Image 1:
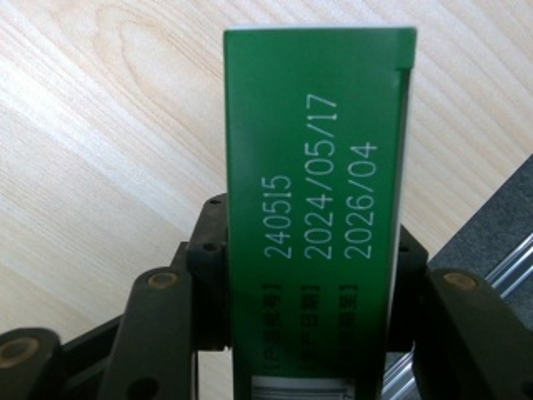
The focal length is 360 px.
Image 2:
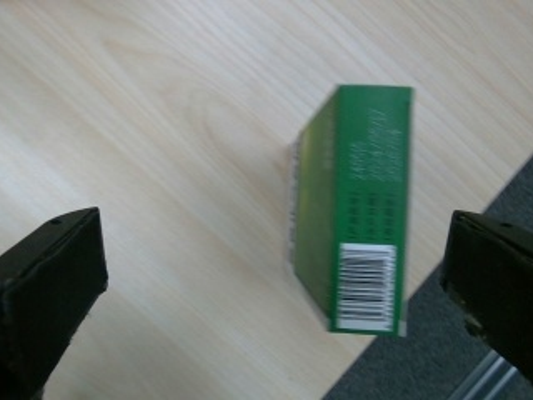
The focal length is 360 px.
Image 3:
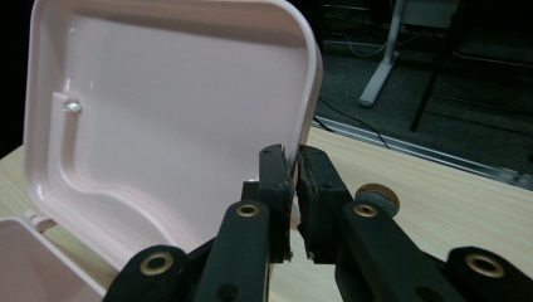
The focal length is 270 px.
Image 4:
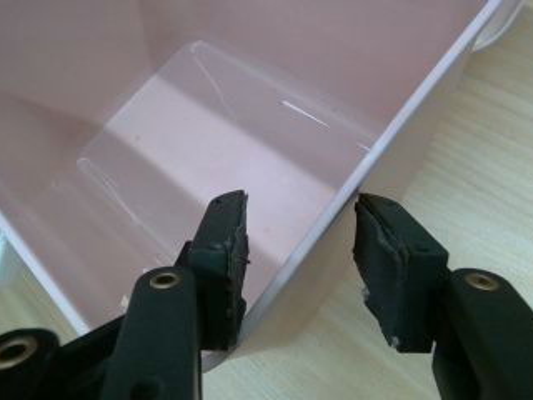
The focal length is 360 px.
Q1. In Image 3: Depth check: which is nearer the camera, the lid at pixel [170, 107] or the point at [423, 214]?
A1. The lid at pixel [170, 107]

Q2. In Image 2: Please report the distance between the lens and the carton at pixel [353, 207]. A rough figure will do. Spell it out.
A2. Thirteen centimetres

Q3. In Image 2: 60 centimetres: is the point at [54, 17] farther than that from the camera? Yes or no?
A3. No

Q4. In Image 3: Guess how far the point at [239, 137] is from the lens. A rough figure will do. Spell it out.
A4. Seventeen centimetres

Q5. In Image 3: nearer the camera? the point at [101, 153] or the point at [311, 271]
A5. The point at [101, 153]

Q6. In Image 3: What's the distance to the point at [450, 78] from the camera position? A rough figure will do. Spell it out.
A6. One hundred forty-one centimetres

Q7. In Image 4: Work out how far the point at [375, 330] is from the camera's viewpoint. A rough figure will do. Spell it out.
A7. Nineteen centimetres

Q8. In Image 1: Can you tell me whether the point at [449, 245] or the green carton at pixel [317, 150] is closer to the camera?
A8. The green carton at pixel [317, 150]

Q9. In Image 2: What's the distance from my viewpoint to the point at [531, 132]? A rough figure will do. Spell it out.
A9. Twenty-nine centimetres

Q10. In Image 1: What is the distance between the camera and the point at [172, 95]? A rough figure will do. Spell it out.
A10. Nineteen centimetres

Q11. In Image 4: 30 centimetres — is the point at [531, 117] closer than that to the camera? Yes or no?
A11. Yes

